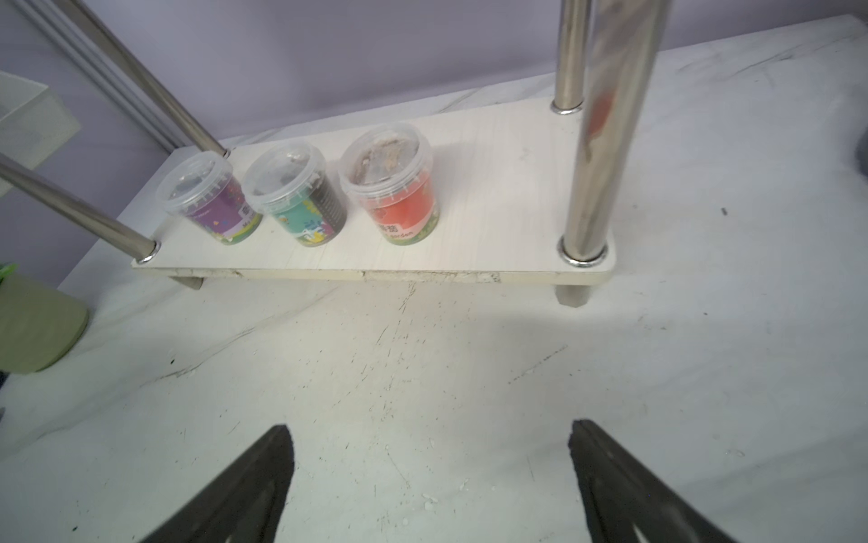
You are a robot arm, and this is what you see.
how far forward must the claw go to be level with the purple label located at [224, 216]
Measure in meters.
0.222 m or so.

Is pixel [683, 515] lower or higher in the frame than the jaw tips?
In the frame, pixel [683, 515] appears lower than the jaw tips.

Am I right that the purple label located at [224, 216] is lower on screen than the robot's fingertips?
No.

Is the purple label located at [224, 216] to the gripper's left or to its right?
Left, judging by the image.

